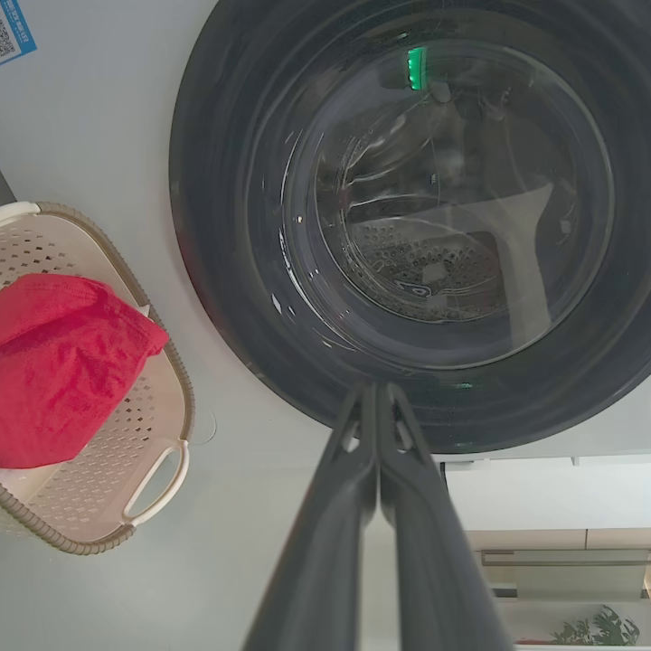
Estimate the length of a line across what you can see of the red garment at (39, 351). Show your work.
True span ≈ 13.1 cm
Endpoints: (10, 286), (82, 448)
Apparent span = √((82 − 10)² + (448 − 286)²) = 177 px
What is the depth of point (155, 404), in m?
0.433
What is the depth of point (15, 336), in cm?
29.0
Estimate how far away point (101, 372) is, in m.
0.339
